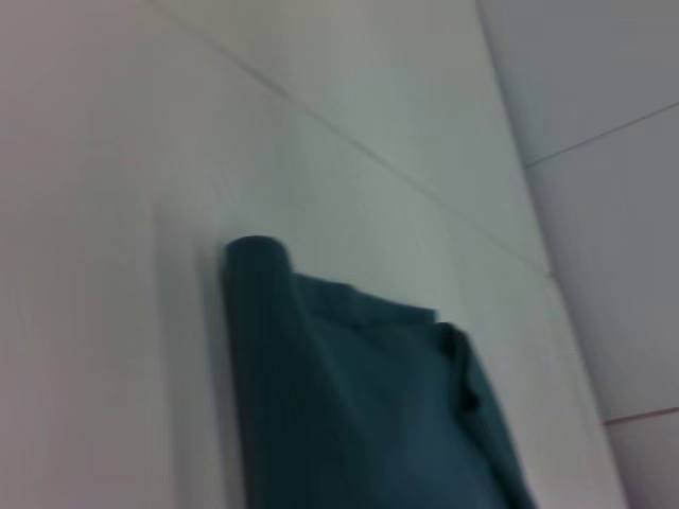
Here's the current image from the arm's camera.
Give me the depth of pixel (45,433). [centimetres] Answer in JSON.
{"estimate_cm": 22.1}
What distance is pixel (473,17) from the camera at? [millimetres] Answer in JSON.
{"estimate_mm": 1034}
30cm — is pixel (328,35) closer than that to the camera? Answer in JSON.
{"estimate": false}
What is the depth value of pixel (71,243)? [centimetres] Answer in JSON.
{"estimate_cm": 25.7}
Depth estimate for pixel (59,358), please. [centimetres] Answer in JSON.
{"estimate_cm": 23.5}
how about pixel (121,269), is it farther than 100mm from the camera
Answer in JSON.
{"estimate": true}
